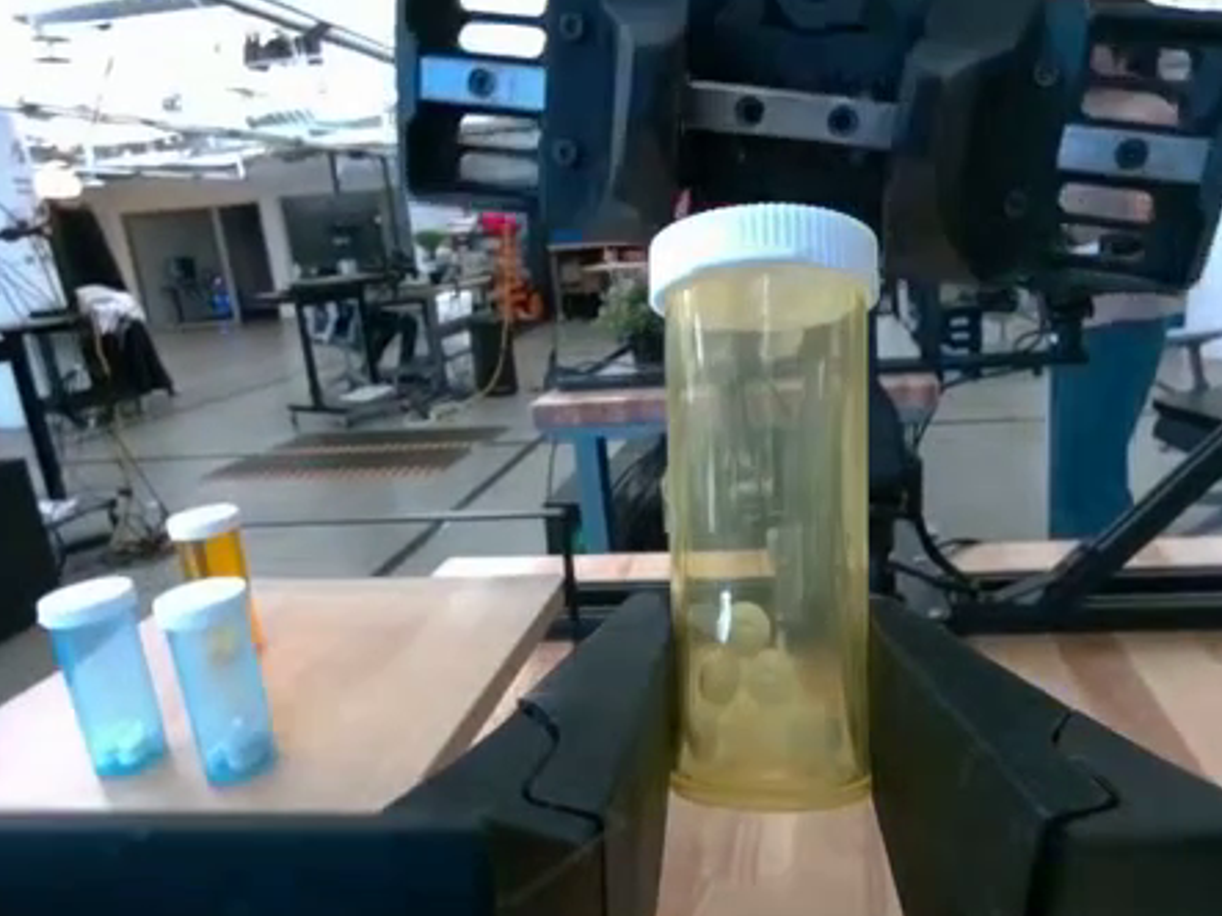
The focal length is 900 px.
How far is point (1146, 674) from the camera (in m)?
0.58
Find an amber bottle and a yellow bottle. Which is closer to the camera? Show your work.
Amber bottle: pixel (205, 550), depth ≈ 36.2 cm
Yellow bottle: pixel (759, 520), depth ≈ 10.2 cm
Comparison: 10.2 < 36.2
Answer: yellow bottle
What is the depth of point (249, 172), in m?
4.93
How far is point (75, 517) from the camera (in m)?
3.45
